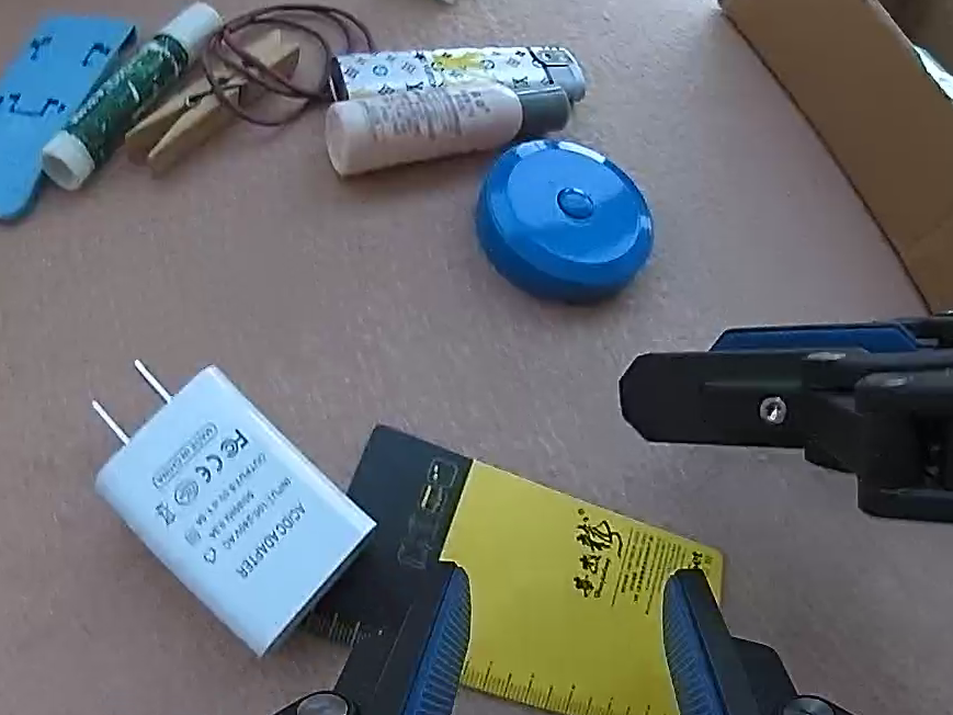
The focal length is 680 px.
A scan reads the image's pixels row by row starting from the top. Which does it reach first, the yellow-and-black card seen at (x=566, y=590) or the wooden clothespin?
the wooden clothespin
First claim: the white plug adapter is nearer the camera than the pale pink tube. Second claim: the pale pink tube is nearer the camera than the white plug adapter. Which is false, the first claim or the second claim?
the second claim
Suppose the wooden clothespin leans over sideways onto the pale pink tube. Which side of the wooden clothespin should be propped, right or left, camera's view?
right
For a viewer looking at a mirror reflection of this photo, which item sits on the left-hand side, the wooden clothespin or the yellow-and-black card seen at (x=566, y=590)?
the yellow-and-black card
